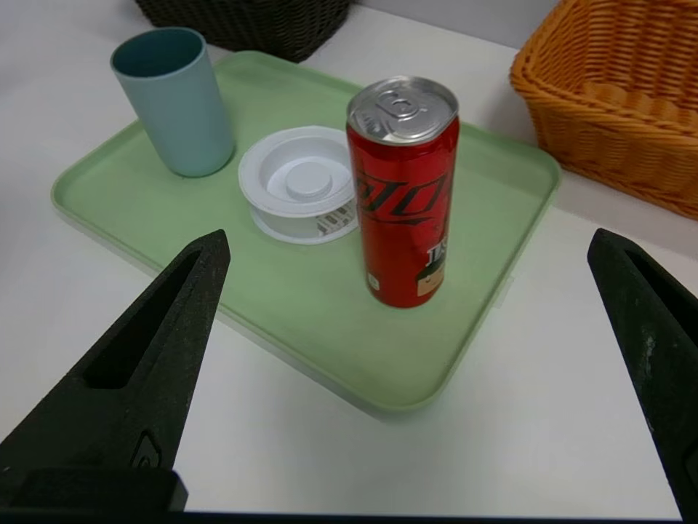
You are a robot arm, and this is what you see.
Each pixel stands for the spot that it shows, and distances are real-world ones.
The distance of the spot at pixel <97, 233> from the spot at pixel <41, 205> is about 82 mm.
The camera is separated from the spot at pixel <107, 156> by 454 mm.
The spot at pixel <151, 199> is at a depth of 418 mm.
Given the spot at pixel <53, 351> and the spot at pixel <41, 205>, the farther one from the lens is the spot at pixel <41, 205>.
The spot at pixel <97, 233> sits 390 mm from the camera.
